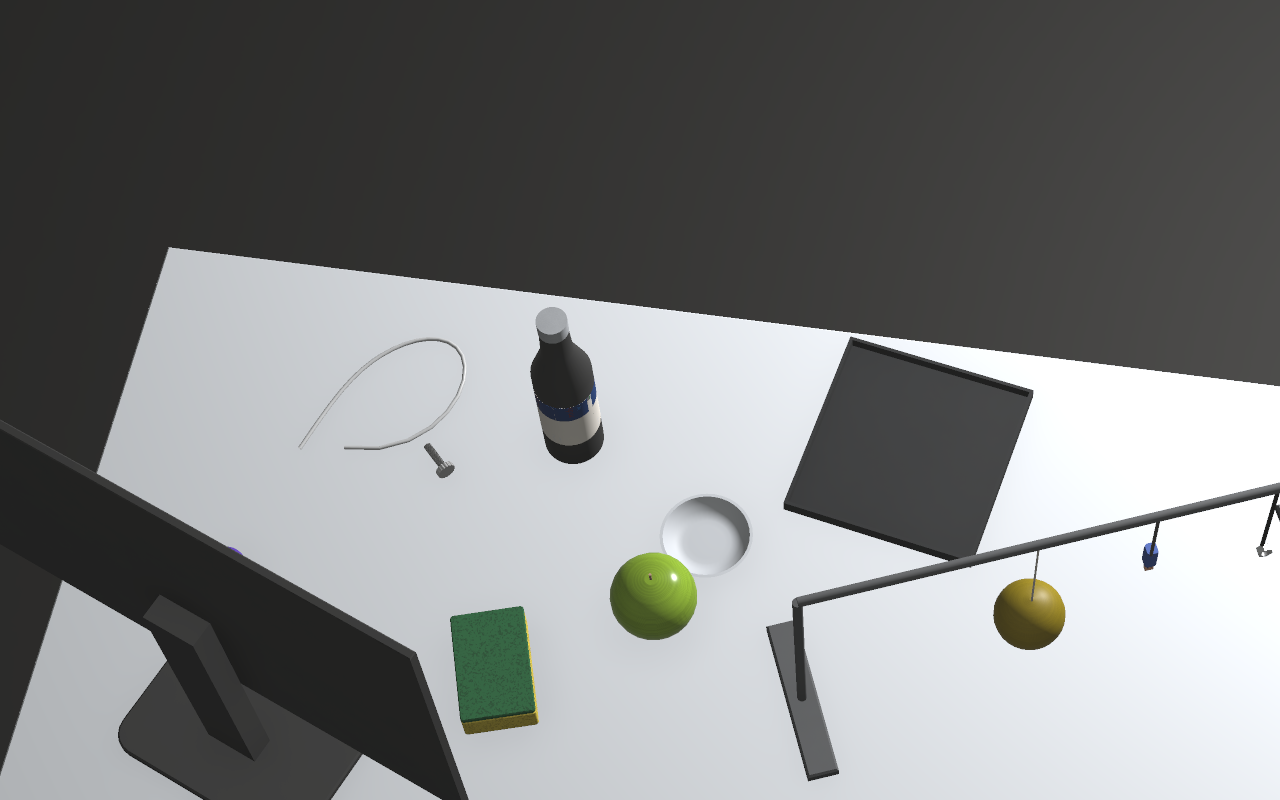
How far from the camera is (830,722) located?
99.77 inches

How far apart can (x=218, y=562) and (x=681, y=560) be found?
603mm

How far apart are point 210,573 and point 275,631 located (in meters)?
0.078

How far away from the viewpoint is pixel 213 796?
2.532m

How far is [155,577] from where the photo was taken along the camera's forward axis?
2305mm

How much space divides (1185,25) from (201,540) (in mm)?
2306

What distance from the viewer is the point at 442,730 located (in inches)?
87.04

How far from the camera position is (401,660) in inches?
82.11

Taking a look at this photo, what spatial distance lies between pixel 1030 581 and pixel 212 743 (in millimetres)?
791

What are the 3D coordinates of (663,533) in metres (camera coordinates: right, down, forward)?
(0.023, 0.131, 2.624)

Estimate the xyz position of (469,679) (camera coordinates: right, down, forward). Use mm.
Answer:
(-162, 265, 2543)

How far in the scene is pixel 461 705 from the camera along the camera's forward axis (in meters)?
2.531

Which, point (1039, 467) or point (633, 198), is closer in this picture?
point (1039, 467)

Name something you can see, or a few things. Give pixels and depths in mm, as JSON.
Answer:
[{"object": "tray", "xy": [909, 450], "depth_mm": 2666}, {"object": "bolt", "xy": [442, 465], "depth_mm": 2678}]

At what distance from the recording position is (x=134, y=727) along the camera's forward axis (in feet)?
8.441

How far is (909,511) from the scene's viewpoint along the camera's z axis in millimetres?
2633

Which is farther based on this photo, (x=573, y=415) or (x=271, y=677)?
(x=573, y=415)

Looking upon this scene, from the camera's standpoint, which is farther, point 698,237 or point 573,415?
point 698,237
